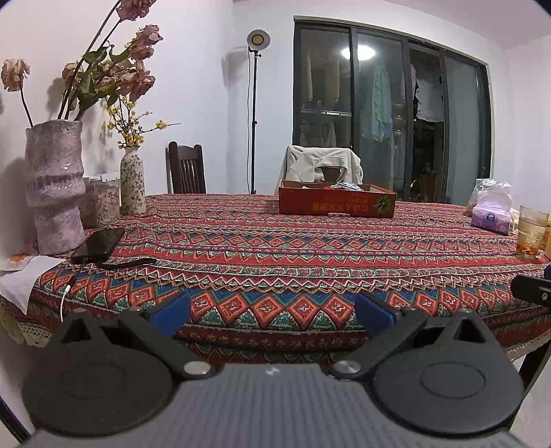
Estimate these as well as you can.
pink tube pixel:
Not found.
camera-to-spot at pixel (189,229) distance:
51.6cm.
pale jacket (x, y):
(321,162)
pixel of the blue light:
Not in the image.
